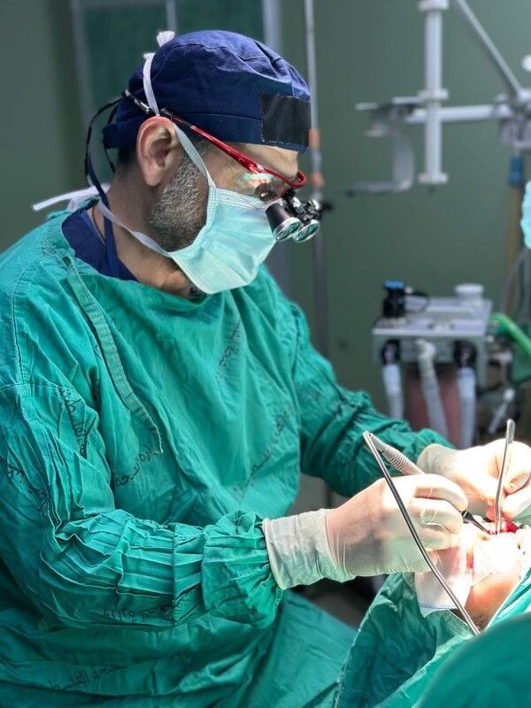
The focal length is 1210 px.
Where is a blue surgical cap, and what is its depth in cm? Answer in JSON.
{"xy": [220, 92], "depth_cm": 134.5}
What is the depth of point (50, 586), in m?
1.241
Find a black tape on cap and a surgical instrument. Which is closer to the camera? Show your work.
Black tape on cap: at (285, 119), depth ≈ 137.6 cm
Surgical instrument: at (416, 534), depth ≈ 117.0 cm
Depths: 117.0 < 137.6
Answer: surgical instrument
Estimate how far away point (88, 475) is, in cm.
127.4
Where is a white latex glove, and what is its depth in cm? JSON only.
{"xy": [365, 533], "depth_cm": 122.2}
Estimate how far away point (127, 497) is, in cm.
135.9
